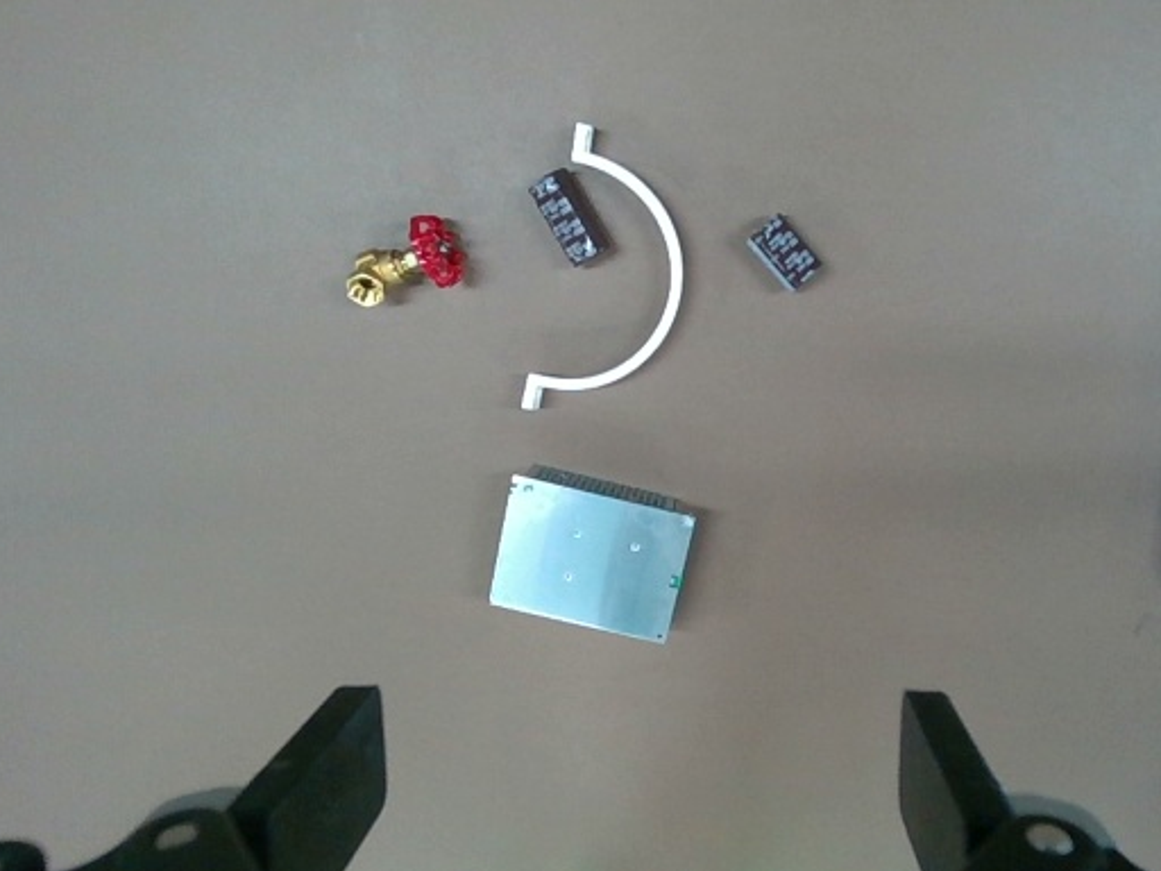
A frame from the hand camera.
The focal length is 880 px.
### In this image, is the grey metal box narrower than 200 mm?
Yep

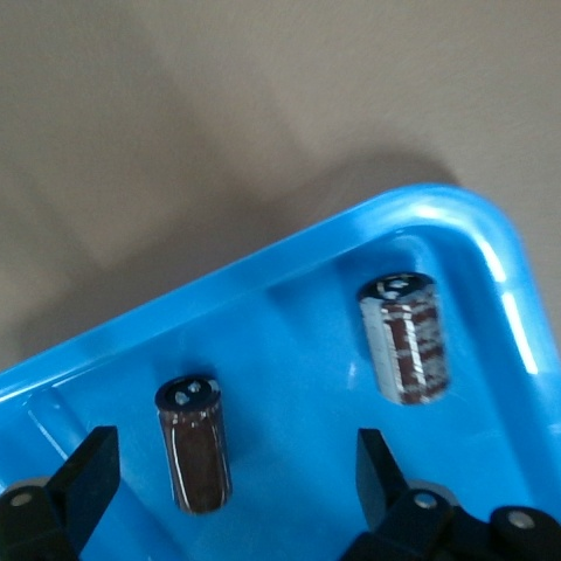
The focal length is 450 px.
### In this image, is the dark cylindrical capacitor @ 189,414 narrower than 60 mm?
Yep

